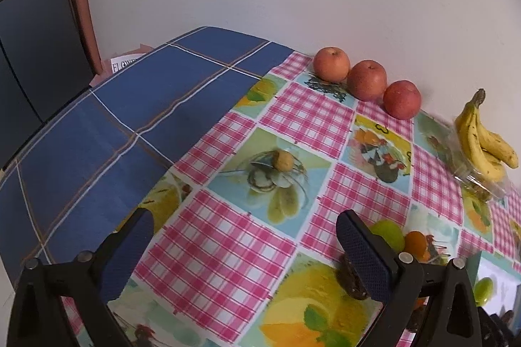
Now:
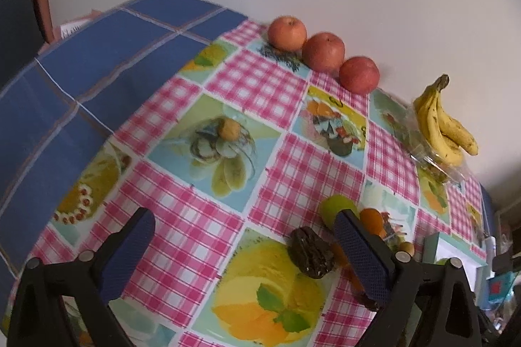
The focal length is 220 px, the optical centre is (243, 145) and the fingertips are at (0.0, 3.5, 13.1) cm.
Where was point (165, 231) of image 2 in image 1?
[222, 254]
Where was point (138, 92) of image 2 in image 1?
[195, 126]
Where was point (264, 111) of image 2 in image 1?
[315, 143]
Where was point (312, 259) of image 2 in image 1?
[358, 281]
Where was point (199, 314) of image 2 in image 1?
[246, 331]
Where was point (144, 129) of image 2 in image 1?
[203, 160]
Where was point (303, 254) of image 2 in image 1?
[350, 276]
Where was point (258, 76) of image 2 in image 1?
[308, 108]
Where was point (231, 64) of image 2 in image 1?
[282, 97]
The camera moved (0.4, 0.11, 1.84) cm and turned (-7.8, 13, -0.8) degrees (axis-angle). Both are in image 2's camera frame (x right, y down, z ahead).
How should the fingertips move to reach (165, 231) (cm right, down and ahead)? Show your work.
Same point in image 1: (222, 254)
Lens distortion: too large to triangulate
Estimated depth ≈ 18.1 cm
Right of the camera ≈ -7.0 cm
Down from the camera ≈ 7.9 cm
Offset = (right, down, depth) − fingertips = (-7.0, 7.9, 18.1) − (0.0, 3.5, 13.1) = (-7.0, 4.4, 5.0) cm
If I closed now, would that point be between the fingertips? no
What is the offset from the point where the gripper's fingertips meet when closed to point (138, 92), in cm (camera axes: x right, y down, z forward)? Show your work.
Same point in image 1: (195, 126)
Lens distortion: too large to triangulate
Estimated depth ≈ 25.6 cm
Right of the camera ≈ -13.6 cm
Down from the camera ≈ -6.9 cm
Offset = (right, down, depth) − fingertips = (-13.6, -6.9, 25.6) − (0.0, 3.5, 13.1) = (-13.6, -10.4, 12.5) cm
If I closed now, would that point be between the fingertips? no
